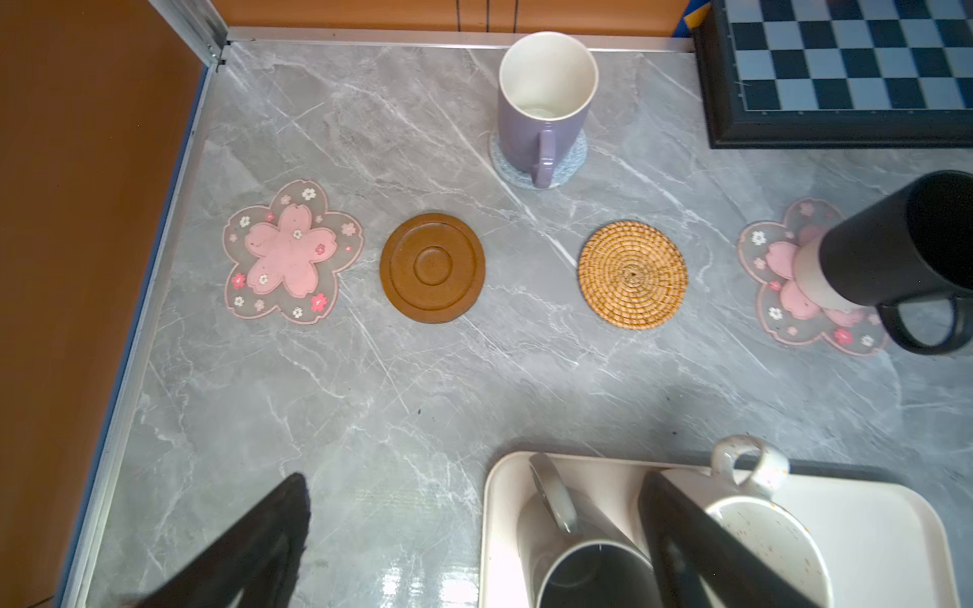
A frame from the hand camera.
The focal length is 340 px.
Question: Tell me the distance from the viewpoint to the rattan coaster at column 633, row 277. (in mm) Roughly is fine. Write numbers in words.
Answer: three hundred forty-six millimetres

Question: check: width of the rattan coaster at column 633, row 277 < 50 millimetres? True or false?
Answer: false

Question: Is the pink-flower coaster at column 292, row 243 more than 300 millimetres in width? True or false?
Answer: false

Question: how far is it the pink-flower coaster at column 292, row 243 to the rattan coaster at column 633, row 277
(in mm) Roughly is fine. Write numbers in words.
Answer: three hundred sixty-one millimetres

Question: Hey, which is nearer the camera, the speckled white mug or the tray at column 873, row 524?
Answer: the speckled white mug

